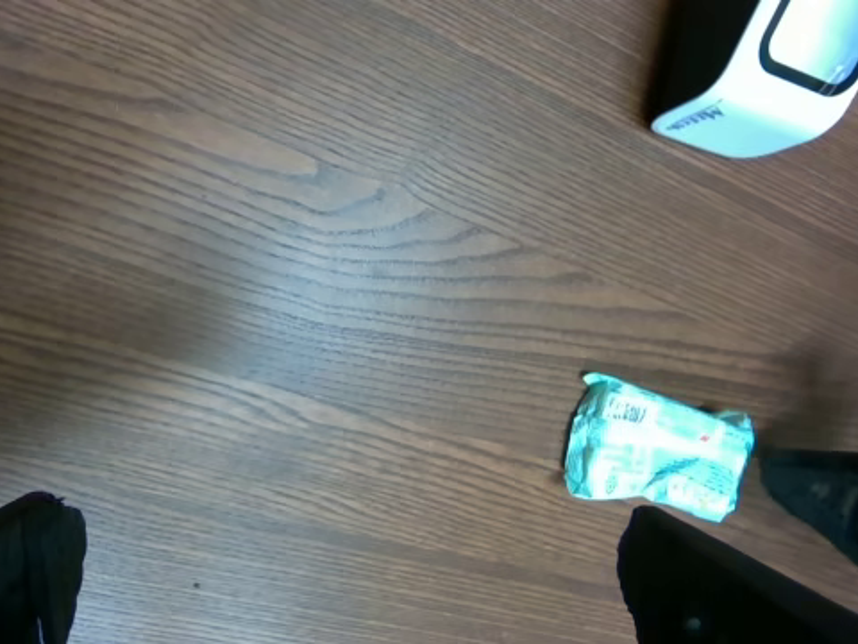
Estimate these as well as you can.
(1) Wrist camera view: which way, up or down, to aim the gripper at the white barcode scanner?
Solution: Go up.
